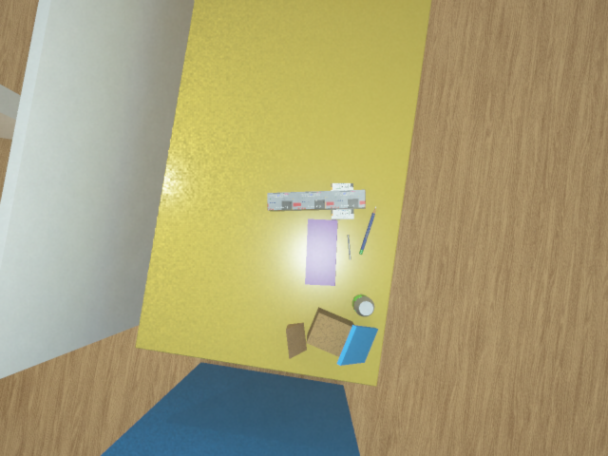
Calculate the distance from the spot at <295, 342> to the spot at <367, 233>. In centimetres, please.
about 30.1 centimeters
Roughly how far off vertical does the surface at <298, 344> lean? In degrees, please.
about 24°
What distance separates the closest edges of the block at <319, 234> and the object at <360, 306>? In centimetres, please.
about 6.1 centimeters
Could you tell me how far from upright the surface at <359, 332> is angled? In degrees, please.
about 24°
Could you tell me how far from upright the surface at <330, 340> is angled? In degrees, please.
about 90°
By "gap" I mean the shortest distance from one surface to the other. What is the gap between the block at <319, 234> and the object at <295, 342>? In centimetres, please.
about 9.6 centimeters
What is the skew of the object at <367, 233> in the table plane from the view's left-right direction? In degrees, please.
about 72°
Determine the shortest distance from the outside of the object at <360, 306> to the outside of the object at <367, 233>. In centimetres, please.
about 9.2 centimeters
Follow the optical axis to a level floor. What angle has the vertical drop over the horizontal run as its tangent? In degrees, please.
about 86°
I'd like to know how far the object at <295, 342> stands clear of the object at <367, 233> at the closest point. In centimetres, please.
about 20.7 centimeters
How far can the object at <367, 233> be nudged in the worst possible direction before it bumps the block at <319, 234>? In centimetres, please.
about 5.8 centimeters
